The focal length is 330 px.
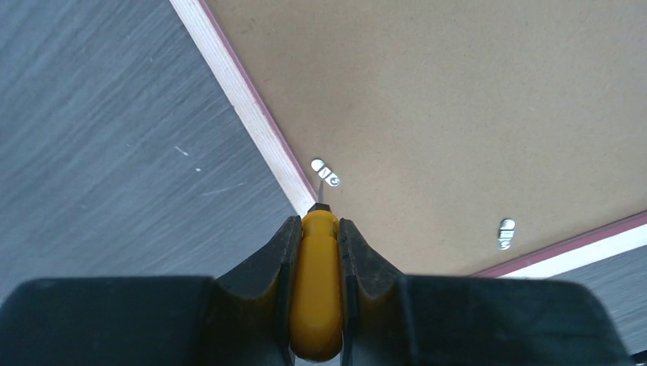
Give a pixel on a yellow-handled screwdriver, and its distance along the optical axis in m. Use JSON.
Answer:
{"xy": [317, 286], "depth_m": 0.095}

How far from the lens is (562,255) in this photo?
222 millimetres

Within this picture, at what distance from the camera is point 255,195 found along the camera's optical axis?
0.246 m

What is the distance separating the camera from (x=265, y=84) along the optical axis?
0.211 m

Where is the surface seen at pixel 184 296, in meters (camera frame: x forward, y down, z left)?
(0.034, 0.011, 0.014)

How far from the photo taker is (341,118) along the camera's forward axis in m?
0.214

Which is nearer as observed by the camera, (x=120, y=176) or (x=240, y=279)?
(x=240, y=279)

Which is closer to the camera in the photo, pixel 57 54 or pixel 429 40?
pixel 429 40

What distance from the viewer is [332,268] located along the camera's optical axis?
0.104 metres

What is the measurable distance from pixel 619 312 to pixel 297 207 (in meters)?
0.259

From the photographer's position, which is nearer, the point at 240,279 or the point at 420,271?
the point at 240,279

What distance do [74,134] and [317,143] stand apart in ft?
0.599

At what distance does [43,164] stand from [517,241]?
35.9cm

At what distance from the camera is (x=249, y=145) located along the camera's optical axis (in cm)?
23.3

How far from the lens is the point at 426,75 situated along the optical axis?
0.199 metres

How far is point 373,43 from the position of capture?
0.196m

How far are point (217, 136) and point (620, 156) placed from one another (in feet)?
0.865

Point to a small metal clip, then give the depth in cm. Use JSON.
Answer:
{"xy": [326, 174], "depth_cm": 22.7}

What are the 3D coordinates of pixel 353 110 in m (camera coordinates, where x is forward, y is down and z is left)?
(0.211, -0.048, -0.019)
